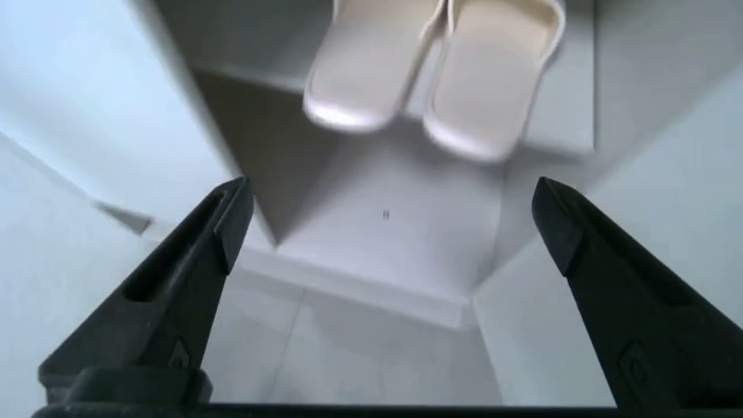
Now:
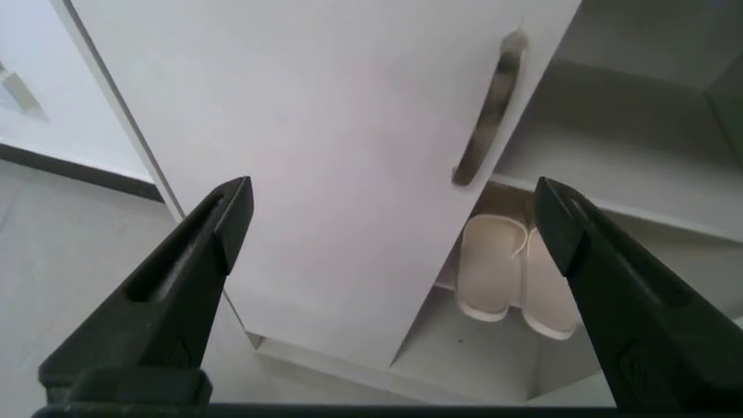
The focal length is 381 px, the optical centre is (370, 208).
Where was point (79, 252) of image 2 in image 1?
out of view
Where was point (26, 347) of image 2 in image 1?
out of view
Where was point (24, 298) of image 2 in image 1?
out of view
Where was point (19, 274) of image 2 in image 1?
out of view
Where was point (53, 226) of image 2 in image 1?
out of view
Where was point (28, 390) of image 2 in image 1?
out of view
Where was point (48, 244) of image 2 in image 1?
out of view
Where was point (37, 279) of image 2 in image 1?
out of view
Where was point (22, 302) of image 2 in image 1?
out of view
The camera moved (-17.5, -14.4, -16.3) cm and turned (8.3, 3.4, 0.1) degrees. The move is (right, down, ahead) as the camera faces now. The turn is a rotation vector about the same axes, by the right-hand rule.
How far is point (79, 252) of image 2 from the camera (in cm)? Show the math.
Match in image 1: out of view, so can't triangulate
Depth by eye ~ 82.9 cm
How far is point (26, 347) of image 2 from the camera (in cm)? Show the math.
Match in image 1: out of view, so can't triangulate
Depth by eye ~ 72.0 cm
